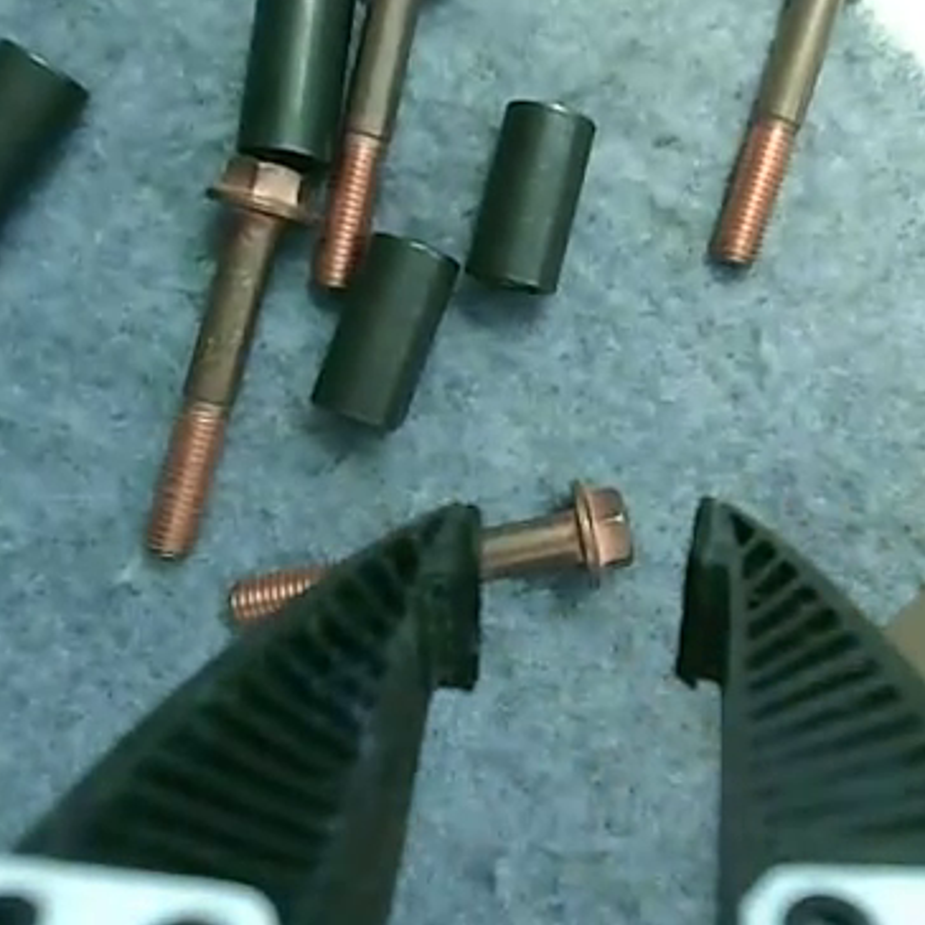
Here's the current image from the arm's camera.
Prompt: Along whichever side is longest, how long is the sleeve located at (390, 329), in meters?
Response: 0.034 meters.

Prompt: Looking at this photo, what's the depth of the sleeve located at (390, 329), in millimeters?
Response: 206 millimeters.

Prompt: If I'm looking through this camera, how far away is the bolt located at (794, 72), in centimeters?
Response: 22.2 centimeters.

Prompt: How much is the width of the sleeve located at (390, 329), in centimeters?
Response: 1.8 centimeters.

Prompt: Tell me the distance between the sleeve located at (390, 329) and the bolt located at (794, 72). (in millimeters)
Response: 92 millimeters.

